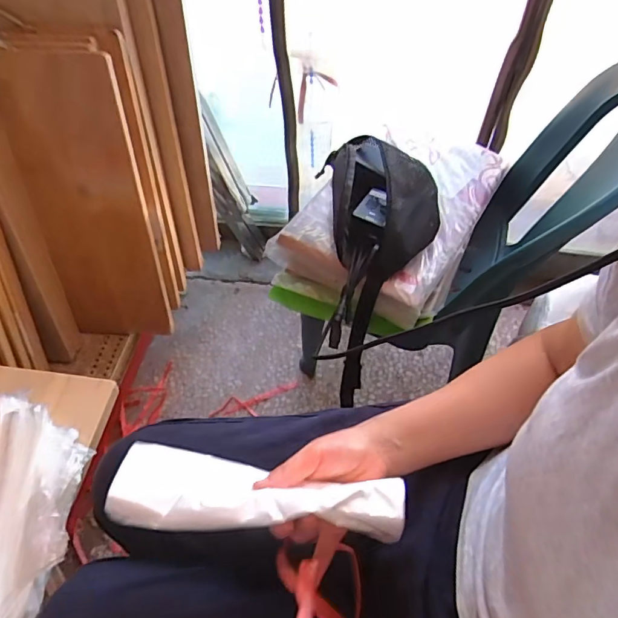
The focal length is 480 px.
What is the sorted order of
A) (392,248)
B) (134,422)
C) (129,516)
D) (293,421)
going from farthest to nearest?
(134,422) > (392,248) > (293,421) > (129,516)

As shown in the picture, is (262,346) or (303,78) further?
(262,346)

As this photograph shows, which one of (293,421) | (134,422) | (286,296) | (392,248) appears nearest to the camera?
(293,421)

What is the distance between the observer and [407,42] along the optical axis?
0.824m

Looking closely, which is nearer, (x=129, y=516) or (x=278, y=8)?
(x=129, y=516)

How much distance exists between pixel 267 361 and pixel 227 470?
638 millimetres

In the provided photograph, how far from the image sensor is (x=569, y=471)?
10.67 inches

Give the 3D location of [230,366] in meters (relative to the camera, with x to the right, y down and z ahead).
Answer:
(-0.173, 0.125, 1.050)

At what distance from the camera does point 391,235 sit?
0.666m

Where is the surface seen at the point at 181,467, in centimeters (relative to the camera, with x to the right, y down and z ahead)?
(-10.8, 13.4, 40.4)

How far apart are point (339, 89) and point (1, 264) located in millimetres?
626

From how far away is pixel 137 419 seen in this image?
1003 millimetres

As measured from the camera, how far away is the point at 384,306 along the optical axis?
0.667 metres

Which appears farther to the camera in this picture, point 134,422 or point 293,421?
point 134,422

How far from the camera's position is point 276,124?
4.319ft

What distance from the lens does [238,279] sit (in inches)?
46.81

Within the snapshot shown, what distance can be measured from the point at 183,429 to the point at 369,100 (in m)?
0.698

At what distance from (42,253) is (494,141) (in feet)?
2.610

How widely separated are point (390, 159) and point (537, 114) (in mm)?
335

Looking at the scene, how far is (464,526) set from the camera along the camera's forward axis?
409 millimetres

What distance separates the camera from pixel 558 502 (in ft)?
0.898

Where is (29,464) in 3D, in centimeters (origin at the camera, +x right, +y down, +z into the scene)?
(-28.4, 15.8, 48.7)

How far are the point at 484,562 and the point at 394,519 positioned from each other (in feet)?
0.240
